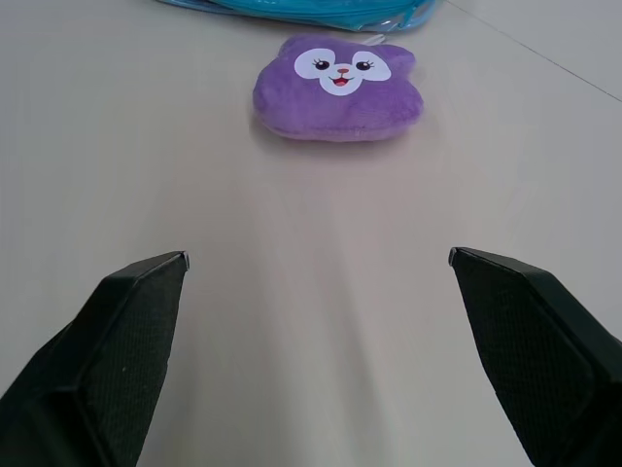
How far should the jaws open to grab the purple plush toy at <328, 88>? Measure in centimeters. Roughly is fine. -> Somewhere near 10 cm.
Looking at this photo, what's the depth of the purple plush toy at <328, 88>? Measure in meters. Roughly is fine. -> About 0.22 m.
